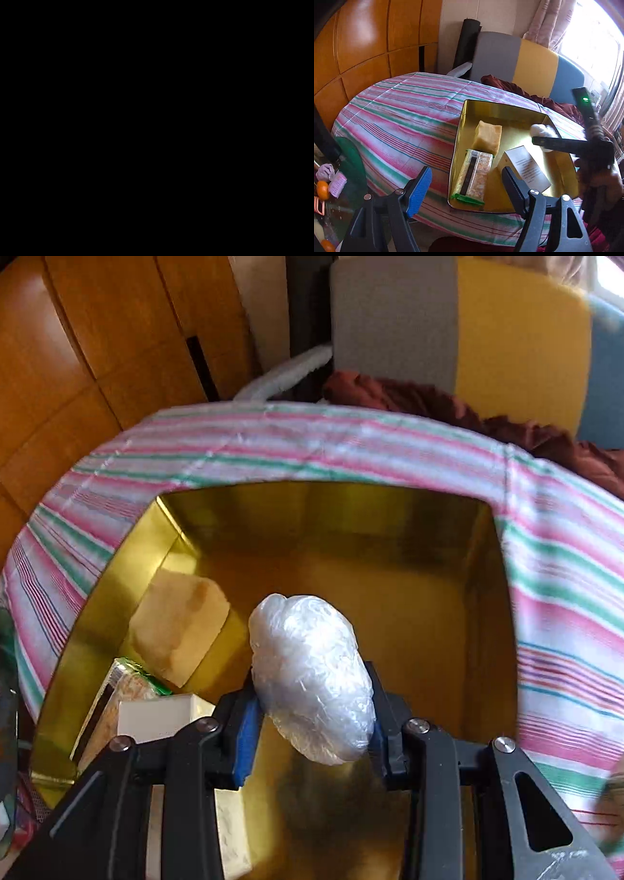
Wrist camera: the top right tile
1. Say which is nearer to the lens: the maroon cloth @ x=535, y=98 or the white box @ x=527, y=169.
The nearer one is the white box.
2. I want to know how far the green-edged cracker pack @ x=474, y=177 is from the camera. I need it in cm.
Close to 19.5 centimeters.
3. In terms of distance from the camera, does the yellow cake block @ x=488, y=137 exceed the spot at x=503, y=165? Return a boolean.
True
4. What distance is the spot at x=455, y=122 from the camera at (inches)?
It's about 12.9 inches away.
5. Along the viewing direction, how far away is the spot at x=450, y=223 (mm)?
156 millimeters, roughly.
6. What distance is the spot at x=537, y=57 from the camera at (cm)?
72.1 centimeters, roughly.
